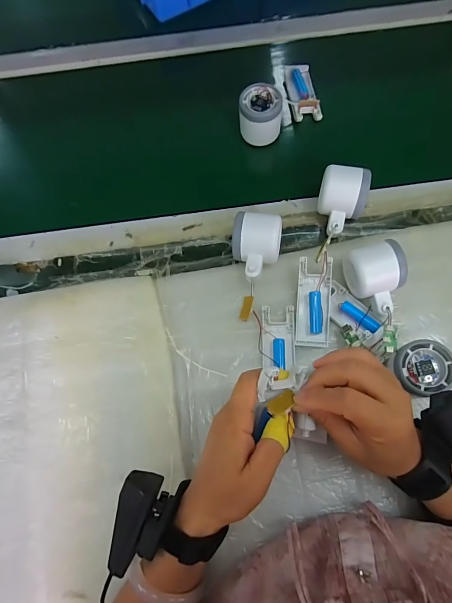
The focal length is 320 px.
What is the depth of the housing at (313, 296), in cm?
38.2
